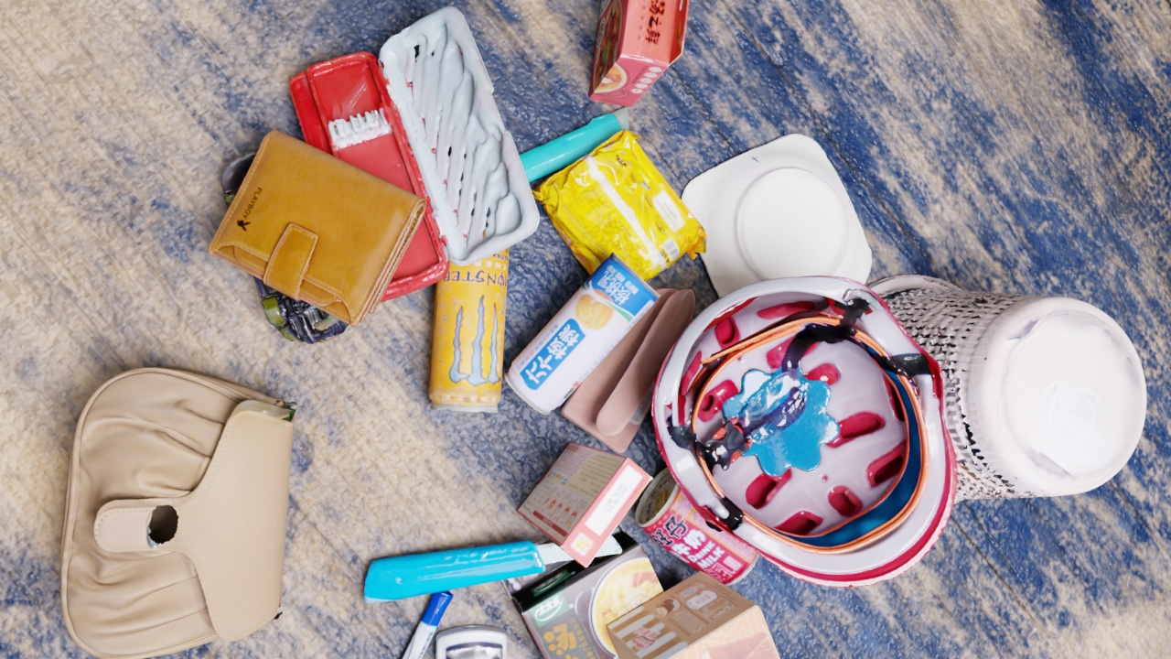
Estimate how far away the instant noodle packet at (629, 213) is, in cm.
72.3
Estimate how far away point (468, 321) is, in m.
0.650
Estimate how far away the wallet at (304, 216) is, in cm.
61.5
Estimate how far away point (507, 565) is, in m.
0.664
